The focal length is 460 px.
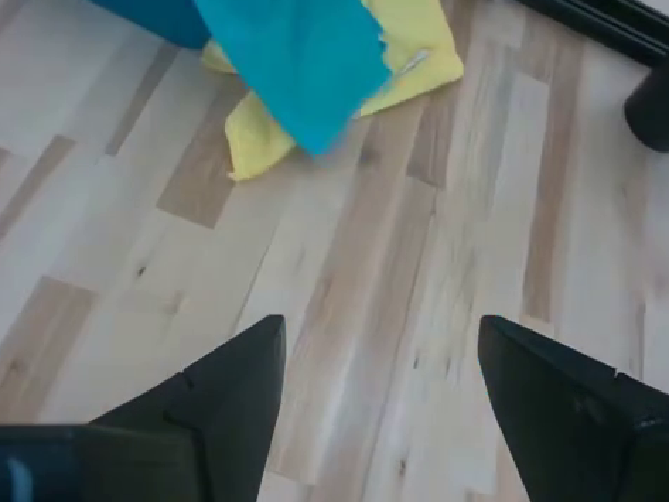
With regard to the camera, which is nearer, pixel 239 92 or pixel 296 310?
pixel 296 310

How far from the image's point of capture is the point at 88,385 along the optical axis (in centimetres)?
29.3

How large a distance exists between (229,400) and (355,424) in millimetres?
281

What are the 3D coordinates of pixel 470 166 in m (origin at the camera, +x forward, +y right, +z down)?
(0.434, 0.129, -0.080)

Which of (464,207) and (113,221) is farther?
(464,207)

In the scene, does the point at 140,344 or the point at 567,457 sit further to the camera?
the point at 140,344

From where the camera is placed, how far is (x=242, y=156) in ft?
1.204

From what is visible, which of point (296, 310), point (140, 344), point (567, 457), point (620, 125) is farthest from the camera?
point (620, 125)

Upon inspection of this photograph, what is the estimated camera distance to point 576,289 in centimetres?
41.7

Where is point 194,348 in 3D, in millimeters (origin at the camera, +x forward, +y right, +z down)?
(317, -96, 67)

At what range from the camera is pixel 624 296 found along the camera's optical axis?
0.429 meters

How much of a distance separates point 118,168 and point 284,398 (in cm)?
21.0

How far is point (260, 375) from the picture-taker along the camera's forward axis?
0.270ft

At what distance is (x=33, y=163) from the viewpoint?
13.03 inches

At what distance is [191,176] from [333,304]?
0.149 m

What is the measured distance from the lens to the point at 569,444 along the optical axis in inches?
2.79

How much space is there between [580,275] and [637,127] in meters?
0.209

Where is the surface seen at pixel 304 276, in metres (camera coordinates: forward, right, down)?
(0.355, -0.023, 0.020)

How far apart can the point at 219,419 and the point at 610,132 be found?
1.850 feet

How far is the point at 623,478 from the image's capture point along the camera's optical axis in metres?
0.060

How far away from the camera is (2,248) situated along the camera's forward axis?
1.008 ft

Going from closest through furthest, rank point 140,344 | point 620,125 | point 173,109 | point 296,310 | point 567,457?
point 567,457
point 140,344
point 296,310
point 173,109
point 620,125

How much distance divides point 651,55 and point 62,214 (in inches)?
25.59
